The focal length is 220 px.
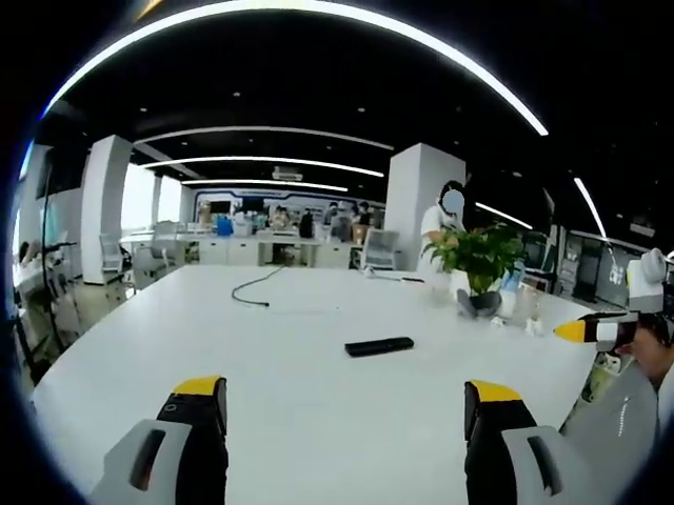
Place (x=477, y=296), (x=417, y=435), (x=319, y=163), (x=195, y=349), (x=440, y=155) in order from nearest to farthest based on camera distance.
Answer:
(x=417, y=435)
(x=195, y=349)
(x=477, y=296)
(x=440, y=155)
(x=319, y=163)

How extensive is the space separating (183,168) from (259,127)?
335.7cm

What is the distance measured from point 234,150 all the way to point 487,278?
17.000 ft

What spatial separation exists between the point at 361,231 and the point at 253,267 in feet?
7.755

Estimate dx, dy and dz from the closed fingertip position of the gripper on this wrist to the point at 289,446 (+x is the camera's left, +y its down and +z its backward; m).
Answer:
(0.066, 0.149, -0.064)

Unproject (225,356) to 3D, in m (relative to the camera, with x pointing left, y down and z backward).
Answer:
(0.224, 0.155, -0.339)

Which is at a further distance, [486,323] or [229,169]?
[229,169]

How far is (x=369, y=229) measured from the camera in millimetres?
2757

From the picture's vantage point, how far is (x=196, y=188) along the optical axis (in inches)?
191.50

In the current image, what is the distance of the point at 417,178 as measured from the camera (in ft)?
9.935

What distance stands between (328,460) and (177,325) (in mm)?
444

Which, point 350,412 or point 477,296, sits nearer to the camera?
point 350,412

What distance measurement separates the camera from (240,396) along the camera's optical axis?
0.253m

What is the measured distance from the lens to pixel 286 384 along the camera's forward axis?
0.301m

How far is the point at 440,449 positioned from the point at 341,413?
0.140 m

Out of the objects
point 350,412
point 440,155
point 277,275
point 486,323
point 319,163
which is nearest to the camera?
point 350,412

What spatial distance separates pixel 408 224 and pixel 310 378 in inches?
127.06

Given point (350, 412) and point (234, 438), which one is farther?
point (350, 412)

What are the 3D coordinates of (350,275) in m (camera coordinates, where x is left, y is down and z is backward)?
(-0.005, 0.021, -1.112)

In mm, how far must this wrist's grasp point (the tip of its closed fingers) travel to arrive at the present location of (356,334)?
388

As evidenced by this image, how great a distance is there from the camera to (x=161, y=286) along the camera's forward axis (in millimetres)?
603

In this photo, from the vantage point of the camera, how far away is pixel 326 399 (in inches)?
11.11

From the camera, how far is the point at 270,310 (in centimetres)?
57.4

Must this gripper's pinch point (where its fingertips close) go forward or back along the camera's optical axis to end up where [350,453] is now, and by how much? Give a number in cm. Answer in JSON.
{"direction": "forward", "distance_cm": 6.4}

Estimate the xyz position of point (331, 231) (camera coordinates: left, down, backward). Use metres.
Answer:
(0.291, -0.630, -3.556)

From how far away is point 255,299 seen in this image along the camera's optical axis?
64.0 centimetres

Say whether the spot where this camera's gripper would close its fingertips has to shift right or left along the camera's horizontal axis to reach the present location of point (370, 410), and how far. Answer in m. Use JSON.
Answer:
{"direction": "right", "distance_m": 0.032}
